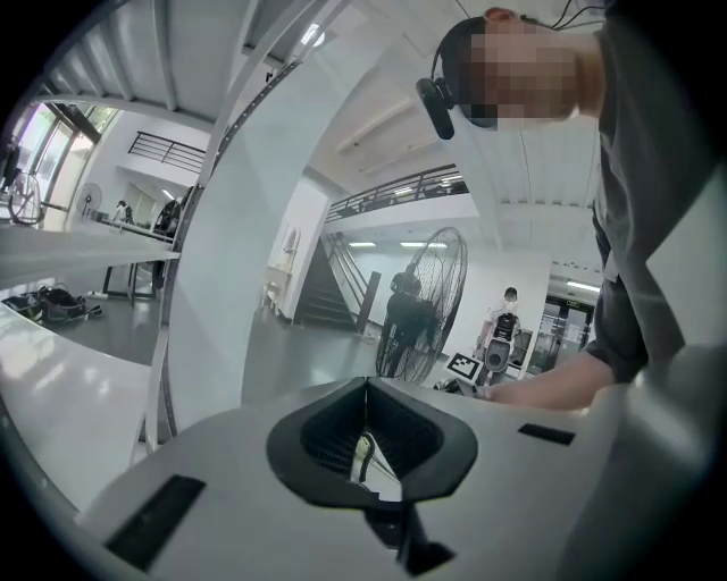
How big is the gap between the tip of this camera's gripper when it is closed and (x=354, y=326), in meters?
3.549

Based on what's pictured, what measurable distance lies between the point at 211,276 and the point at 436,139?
523.0 centimetres

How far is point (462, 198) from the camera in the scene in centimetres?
227.9

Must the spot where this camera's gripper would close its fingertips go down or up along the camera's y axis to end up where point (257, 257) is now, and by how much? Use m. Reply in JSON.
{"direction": "up", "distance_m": 0.149}

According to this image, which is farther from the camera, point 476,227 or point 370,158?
point 370,158

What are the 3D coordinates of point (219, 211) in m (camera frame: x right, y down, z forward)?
(-0.341, -0.192, 0.317)

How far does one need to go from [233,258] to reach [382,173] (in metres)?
5.377

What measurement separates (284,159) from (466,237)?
12.263 ft

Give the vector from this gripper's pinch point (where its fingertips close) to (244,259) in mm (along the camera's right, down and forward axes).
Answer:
(-320, -139, 288)

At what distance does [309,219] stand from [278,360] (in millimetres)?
2196

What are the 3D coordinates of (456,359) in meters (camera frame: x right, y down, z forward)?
(0.184, 0.133, 0.299)

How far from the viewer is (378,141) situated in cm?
392.9

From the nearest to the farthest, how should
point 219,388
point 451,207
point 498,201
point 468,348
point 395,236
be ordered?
point 219,388
point 498,201
point 451,207
point 468,348
point 395,236

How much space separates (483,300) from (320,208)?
332.1 cm

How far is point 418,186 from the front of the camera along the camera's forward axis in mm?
3219

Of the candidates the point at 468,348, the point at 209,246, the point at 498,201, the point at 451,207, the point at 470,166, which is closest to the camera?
the point at 209,246

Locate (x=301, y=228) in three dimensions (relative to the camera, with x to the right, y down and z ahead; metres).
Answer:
(-1.060, -1.099, 2.785)

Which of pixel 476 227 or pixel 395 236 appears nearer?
pixel 476 227

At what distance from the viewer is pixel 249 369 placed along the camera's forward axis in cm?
157.3

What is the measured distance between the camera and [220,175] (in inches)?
11.43

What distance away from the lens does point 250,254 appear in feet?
1.336

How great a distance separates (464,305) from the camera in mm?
3099

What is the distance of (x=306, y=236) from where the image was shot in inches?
101.41

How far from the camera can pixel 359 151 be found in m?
4.530

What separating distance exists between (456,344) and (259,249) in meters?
3.588

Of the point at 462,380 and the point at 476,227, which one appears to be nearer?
the point at 462,380

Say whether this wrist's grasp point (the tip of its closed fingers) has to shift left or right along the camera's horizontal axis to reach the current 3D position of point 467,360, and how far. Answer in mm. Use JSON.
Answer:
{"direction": "right", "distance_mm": 207}
